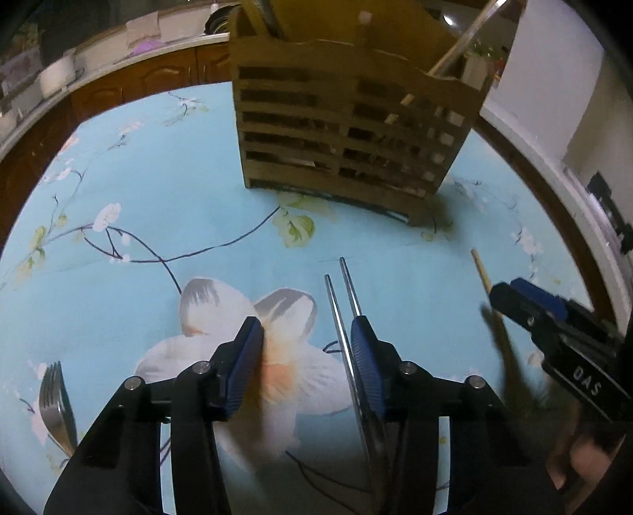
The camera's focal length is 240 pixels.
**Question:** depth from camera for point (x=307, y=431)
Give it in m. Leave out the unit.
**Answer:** 0.097

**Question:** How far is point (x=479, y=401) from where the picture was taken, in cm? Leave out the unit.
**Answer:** 5.4

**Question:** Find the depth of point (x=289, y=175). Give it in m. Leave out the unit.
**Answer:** 0.168

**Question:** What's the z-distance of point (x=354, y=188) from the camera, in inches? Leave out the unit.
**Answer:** 6.5

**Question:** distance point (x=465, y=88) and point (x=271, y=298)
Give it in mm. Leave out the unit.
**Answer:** 161

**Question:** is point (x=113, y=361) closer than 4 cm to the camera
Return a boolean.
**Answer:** false

